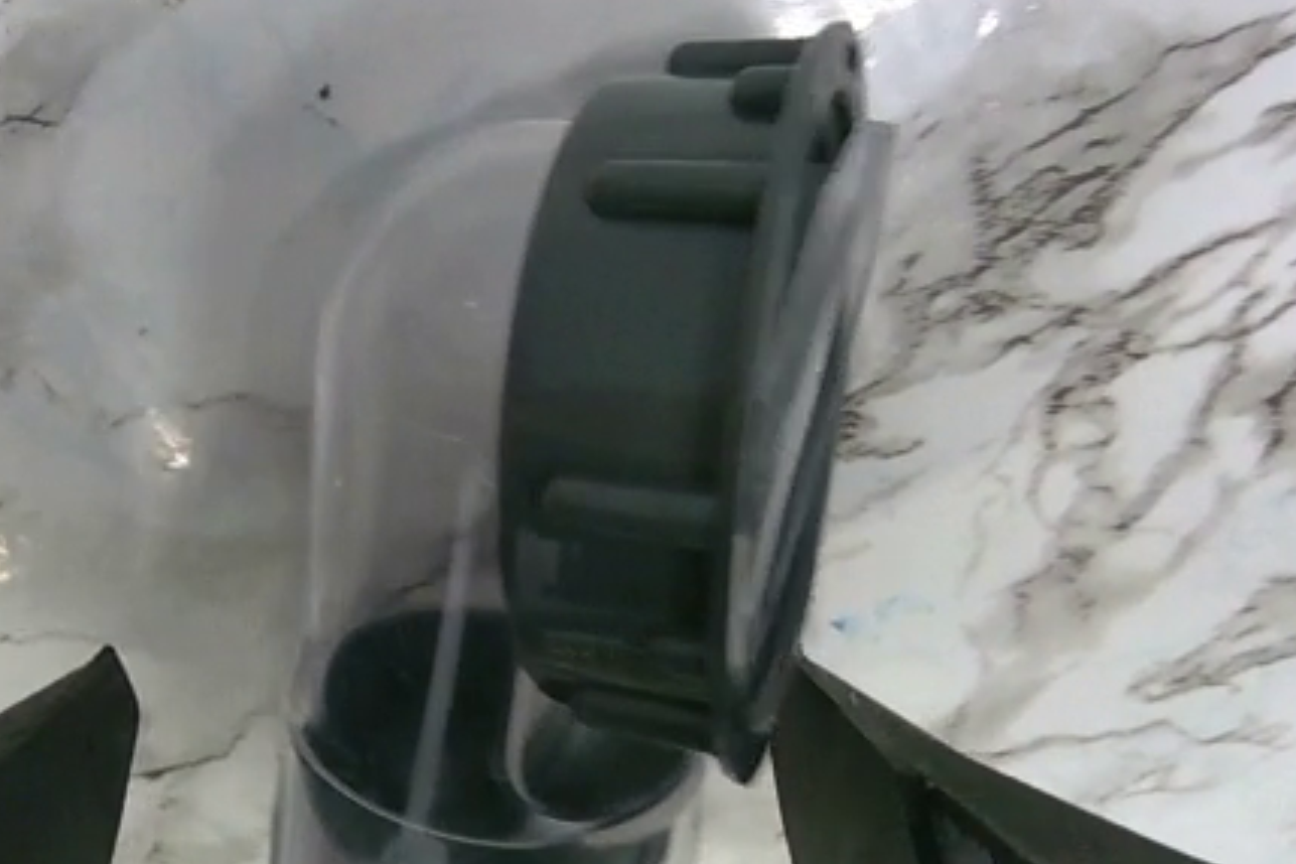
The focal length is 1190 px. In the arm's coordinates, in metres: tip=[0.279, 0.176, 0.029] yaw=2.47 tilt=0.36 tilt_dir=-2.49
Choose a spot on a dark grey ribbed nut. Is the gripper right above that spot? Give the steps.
Dark grey ribbed nut: at (687, 415)
Spot straight below the gripper: (449, 698)
Error right in the image ≈ 0.018 m
Error up in the image ≈ 0.055 m
Image right, in the arm's axes = (cos(yaw), sin(yaw)) = (cos(2.47), sin(2.47)) = (-0.783, 0.622)
Image up, in the arm's axes = (-sin(yaw), cos(yaw)) = (-0.622, -0.783)
Move = error right × image right + error up × image up = 0.018 × (-0.783, 0.622) + 0.055 × (-0.622, -0.783) = (-0.048, -0.032) m
Target = tip + move = (0.279, 0.176) + (-0.048, -0.032) = (0.231, 0.144) m
Length of the move = √((-0.048)² + (-0.032)²) = 0.058 m
Lined up (within 0.02 m)? 0.058 ≥ 0.02, so no
